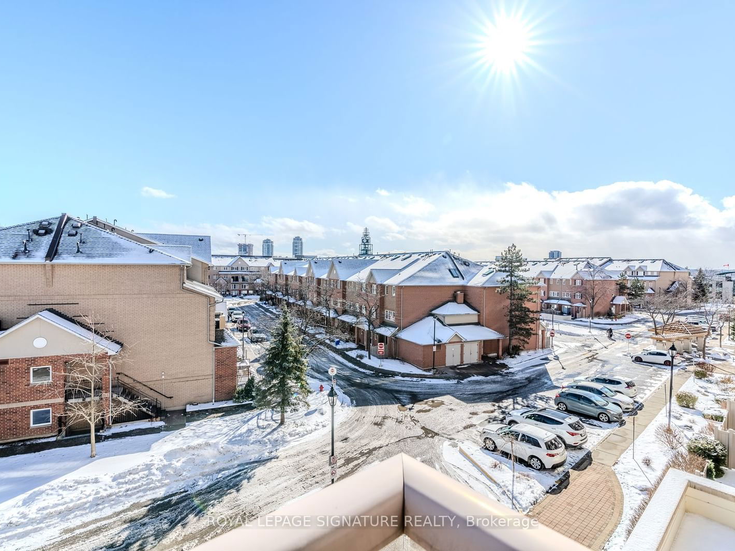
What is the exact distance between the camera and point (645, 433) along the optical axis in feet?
53.0

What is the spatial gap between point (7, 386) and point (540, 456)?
872 inches

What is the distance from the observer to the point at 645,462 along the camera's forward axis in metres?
13.5

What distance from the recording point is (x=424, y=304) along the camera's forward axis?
101 feet

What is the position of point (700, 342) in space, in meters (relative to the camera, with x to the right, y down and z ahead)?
(32.02, 6.49, 33.45)

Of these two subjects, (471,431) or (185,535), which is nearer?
(185,535)

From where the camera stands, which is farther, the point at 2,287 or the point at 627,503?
the point at 2,287

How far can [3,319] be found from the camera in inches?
672

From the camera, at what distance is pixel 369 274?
3553 centimetres

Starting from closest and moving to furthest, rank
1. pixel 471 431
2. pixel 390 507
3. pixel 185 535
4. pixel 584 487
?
pixel 390 507 → pixel 185 535 → pixel 584 487 → pixel 471 431

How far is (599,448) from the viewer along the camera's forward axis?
14902 mm

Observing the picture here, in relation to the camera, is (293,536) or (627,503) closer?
(293,536)

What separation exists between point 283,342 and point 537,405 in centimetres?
1445

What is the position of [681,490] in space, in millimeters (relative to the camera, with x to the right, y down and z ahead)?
(3931, 2697, 4344)

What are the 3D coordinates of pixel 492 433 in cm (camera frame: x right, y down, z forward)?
(535, 681, 1502)

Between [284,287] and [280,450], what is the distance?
47085 millimetres

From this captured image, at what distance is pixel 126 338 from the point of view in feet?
62.0

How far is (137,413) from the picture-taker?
707 inches

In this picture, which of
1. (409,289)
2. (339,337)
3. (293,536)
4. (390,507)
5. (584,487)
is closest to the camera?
(293,536)

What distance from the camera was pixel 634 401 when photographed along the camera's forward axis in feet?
65.9

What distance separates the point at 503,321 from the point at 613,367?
8.89m

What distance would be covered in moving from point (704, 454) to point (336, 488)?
16.7m

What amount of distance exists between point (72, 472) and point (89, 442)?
263 centimetres
